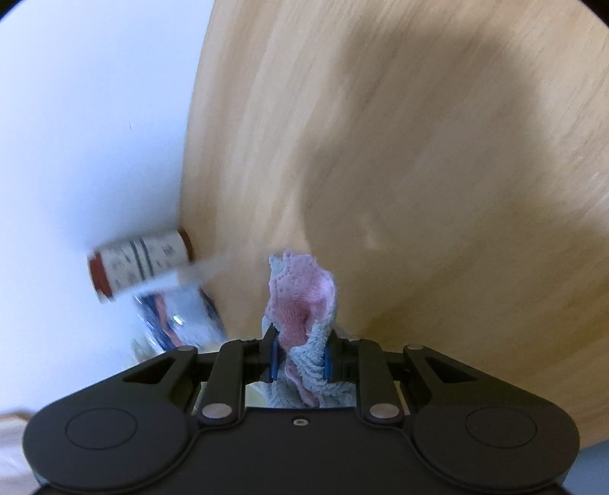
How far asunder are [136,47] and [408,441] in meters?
0.381

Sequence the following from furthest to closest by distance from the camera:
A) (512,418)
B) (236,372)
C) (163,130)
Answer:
1. (163,130)
2. (236,372)
3. (512,418)

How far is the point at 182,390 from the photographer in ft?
0.223

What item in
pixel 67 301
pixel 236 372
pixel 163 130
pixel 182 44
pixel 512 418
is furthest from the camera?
pixel 67 301

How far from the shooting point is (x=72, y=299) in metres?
0.460

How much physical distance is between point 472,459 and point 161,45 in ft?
1.290

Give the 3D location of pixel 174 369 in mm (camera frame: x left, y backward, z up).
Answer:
(36, -72, -31)

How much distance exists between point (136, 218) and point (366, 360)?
46.8 cm

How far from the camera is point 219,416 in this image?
5.2 cm

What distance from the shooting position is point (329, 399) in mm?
110

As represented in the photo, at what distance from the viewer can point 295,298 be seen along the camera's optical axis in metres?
0.117

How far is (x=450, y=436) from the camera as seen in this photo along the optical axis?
1.72 inches

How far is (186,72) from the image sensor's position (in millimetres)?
276

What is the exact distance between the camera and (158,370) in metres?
0.073

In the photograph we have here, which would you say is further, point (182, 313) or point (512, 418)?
point (182, 313)

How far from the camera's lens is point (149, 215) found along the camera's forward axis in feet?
1.447

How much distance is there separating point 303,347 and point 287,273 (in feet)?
0.102

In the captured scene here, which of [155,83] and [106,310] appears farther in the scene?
[106,310]

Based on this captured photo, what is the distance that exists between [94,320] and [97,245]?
27.3cm

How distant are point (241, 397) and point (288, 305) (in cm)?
5.8

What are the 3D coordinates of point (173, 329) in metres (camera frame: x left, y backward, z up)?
(0.223, -0.464, -0.121)

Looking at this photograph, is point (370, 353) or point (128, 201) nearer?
point (370, 353)

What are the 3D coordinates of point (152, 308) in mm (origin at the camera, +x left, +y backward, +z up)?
(264, -461, -84)
